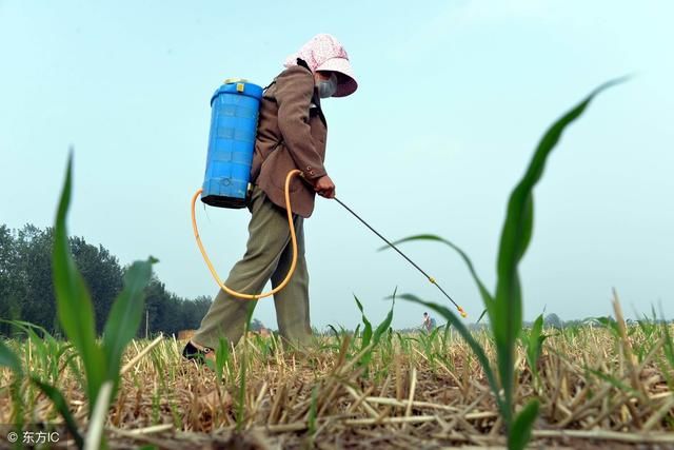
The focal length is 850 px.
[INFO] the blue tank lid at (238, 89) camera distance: 3.911 meters
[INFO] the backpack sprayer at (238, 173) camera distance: 3.882 meters
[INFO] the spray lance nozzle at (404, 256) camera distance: 4.665 meters
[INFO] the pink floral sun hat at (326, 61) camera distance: 4.145 meters
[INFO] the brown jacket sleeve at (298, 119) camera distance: 3.897 meters
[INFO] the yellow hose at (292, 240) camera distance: 3.984 meters
